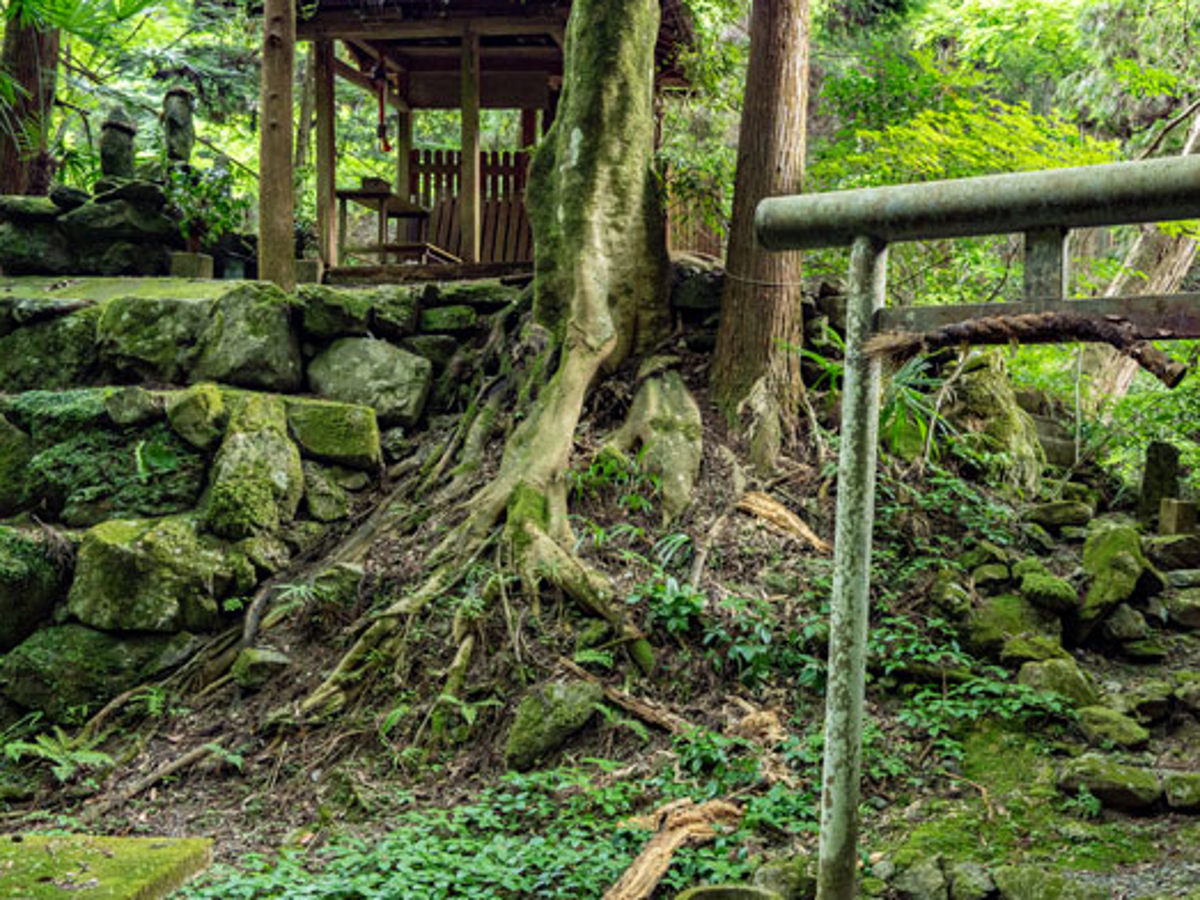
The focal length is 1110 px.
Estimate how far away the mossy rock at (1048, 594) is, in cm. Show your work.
Endpoints: (1021, 580), (1077, 605)
Physical span ≈ 34.9 cm
Span in pixels = √((1077 − 1021)² + (605 − 580)²) = 61 px
Distance from the camera = focal length × physical span / span in pixels = 1110 × 34.9 / 61 = 635.1 cm
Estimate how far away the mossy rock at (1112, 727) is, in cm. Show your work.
Endpoints: (1075, 717), (1149, 740)
Physical span ≈ 36.9 cm
Span in pixels = √((1149 − 1075)² + (740 − 717)²) = 77 px
Distance from the camera = focal length × physical span / span in pixels = 1110 × 36.9 / 77 = 531.9 cm
